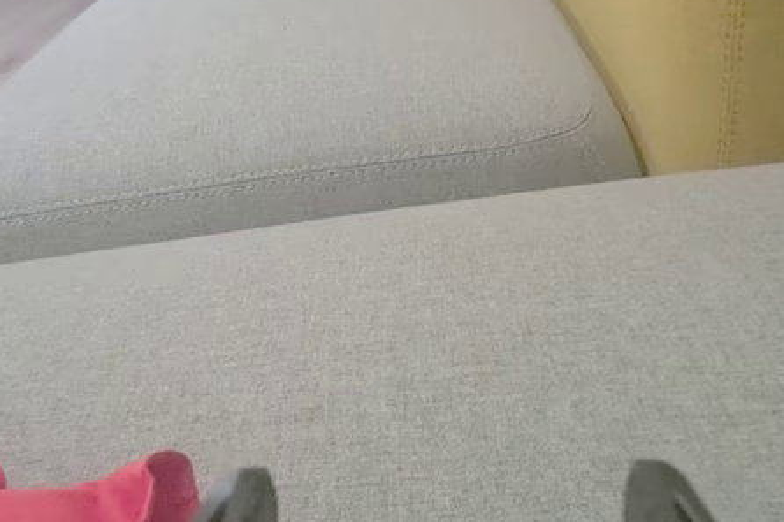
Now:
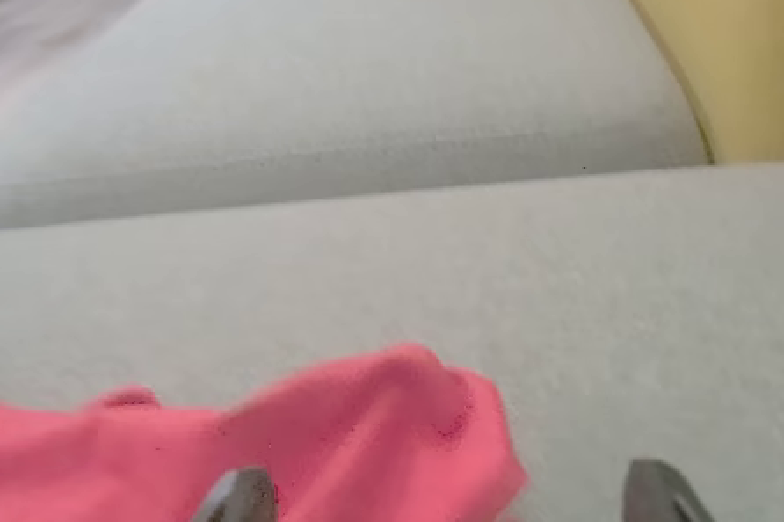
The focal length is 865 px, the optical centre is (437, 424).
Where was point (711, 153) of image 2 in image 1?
[642, 163]
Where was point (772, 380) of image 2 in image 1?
[689, 406]
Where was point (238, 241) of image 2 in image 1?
[147, 281]
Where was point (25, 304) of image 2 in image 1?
out of view
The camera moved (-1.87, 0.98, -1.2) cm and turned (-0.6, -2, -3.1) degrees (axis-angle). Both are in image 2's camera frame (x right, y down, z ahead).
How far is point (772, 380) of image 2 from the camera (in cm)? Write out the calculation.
Same point in image 1: (689, 406)
Lens distortion: small
Corrected for the turn = (689, 406) rotated by (0.6, 2, 3.1) degrees = (723, 411)
Disparity in x = 723 − 772 = -49 px
Pixels from centre = 723 − 437 = 286 px
Depth = (focal length × move right − pixels from centre × move ahead) / disparity = (865 × (-1.87) − 286 × (-1.2)) / (-49) = (-1617.55 − (-343.2)) / (-49) = -1274.35 / (-49) = 26.0 cm
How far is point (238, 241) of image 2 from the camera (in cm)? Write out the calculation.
Same point in image 1: (147, 281)
Lens distortion: small
Corrected for the turn = (147, 281) rotated by (0.6, 2, 3.1) degrees = (188, 259)
Disparity in x = 188 − 238 = -50 px
Pixels from centre = 188 − 437 = -249 px
Depth = (focal length × move right − pixels from centre × move ahead) / disparity = (865 × (-1.87) − (-249) × (-1.2)) / (-50) = (-1617.55 − 298.8) / (-50) = -1916.35 / (-50) = 38.3 cm
